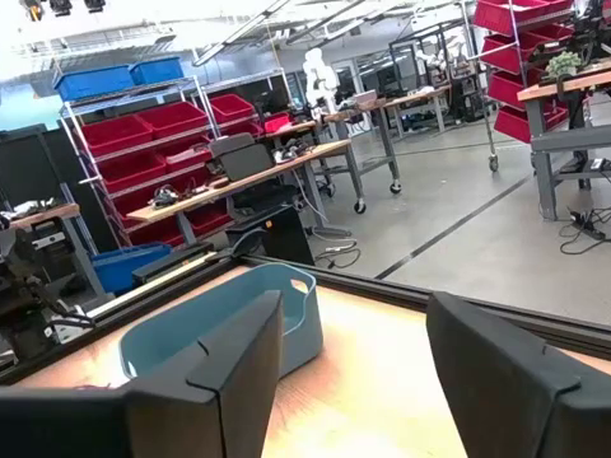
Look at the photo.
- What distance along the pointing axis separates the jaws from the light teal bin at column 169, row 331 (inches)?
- Approx. 11.0 inches.
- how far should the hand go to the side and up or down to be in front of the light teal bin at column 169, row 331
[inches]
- Roughly 6.6 inches to the left and 7.8 inches down.
